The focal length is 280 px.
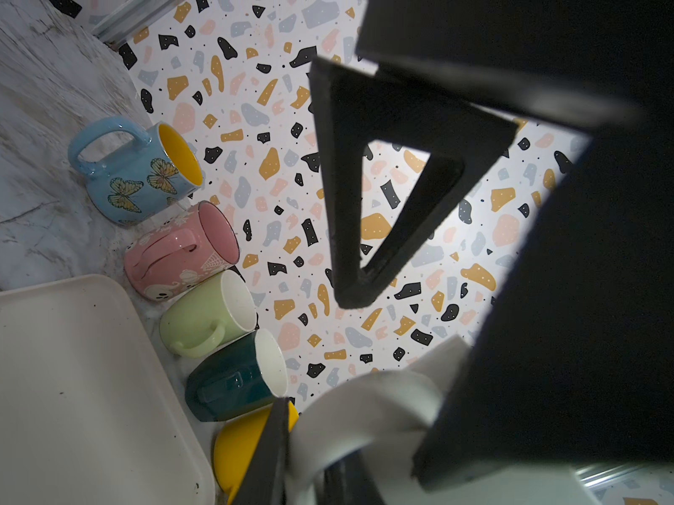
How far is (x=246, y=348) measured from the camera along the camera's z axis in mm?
330

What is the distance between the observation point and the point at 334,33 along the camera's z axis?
1.856 feet

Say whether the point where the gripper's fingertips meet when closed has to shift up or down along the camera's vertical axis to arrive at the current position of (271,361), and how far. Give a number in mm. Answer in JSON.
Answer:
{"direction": "down", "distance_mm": 91}

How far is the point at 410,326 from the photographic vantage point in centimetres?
64.1

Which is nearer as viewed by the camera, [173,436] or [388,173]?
[173,436]

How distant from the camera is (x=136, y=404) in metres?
0.267

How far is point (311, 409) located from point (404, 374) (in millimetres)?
26

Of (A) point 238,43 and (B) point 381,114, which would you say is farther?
(A) point 238,43

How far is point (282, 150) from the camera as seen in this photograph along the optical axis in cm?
59.2

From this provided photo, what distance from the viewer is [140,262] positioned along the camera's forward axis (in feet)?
1.028

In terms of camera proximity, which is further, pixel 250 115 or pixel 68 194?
pixel 250 115

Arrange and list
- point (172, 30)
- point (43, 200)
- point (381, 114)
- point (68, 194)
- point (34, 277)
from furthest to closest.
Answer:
1. point (172, 30)
2. point (68, 194)
3. point (43, 200)
4. point (34, 277)
5. point (381, 114)

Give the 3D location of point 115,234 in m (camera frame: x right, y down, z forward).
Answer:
(-0.283, -0.021, 0.332)

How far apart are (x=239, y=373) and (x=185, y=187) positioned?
8.69 inches

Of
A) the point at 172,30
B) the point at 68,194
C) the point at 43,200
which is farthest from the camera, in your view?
the point at 172,30

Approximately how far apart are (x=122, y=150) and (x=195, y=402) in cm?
29.7

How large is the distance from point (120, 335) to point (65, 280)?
76 mm

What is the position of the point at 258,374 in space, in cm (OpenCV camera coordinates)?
(-9.1, 13.0, 31.6)

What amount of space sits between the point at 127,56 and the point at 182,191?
46.5 cm

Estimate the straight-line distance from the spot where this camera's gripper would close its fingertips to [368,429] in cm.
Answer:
3.4

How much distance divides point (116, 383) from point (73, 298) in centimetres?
8.8

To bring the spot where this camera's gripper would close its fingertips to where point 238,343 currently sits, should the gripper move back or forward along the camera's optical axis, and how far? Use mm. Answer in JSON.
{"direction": "forward", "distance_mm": 249}

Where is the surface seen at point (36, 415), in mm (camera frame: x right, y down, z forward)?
(-222, 113, 186)

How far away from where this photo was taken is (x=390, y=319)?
639 mm

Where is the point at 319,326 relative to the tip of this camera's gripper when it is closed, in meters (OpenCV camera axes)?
(-0.033, 0.105, 0.543)

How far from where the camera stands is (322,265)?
623 millimetres

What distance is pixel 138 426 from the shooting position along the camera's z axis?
260mm
